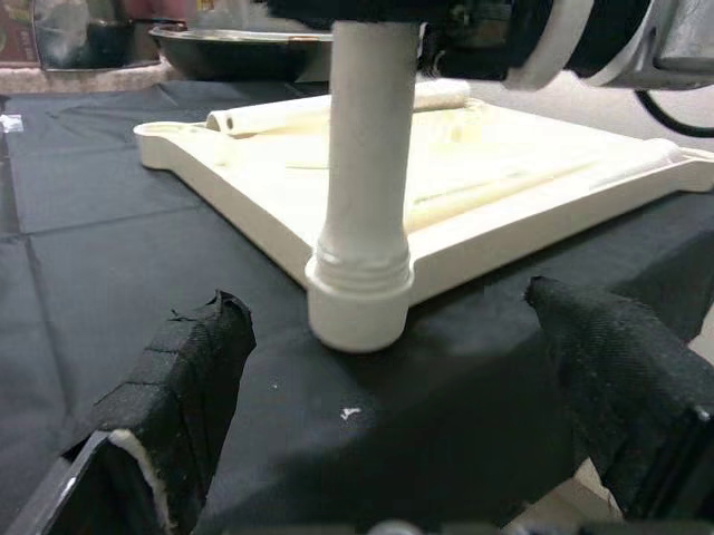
Question: In this picture, how far from the camera is the point at (619, 304), in centimeters? Number only.
Answer: 8.0

Question: In this picture, how far from the camera is the point at (654, 483), in centimeters? Number only.
Answer: 6.5

Question: In this picture, how far from the camera is the point at (691, 367), in centimeters? Number only.
Answer: 6.5

Question: In this picture, how far from the camera is the point at (683, 445), in centimeters? Number only.
Answer: 6.0

Question: In this picture, how far from the camera is the point at (8, 385), in centimeters? Number only.
Answer: 20.8

Question: In this picture, how far from the camera is the point at (52, 219), in centimeters? Number only.
Answer: 35.3

Question: Now find how far the point at (683, 445) is from the point at (52, 219). Answer in centimeters. Number only.
Answer: 41.4

